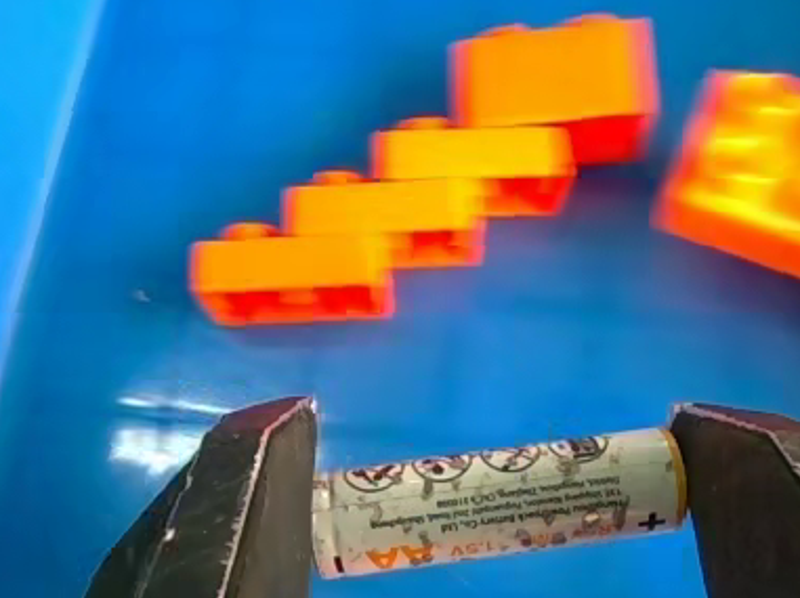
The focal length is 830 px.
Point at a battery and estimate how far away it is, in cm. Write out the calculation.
Pixel: (500, 500)
Endpoints: (491, 452), (505, 552)
Apparent size = √((505 - 491)² + (552 - 452)²) = 101 px
Physical size ≈ 1.3 cm
Distance from the camera = focal length × physical size / apparent size = 830 × 1.3 / 101 = 10.7 cm
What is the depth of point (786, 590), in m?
0.078
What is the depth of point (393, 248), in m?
0.143
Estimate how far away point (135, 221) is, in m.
0.152
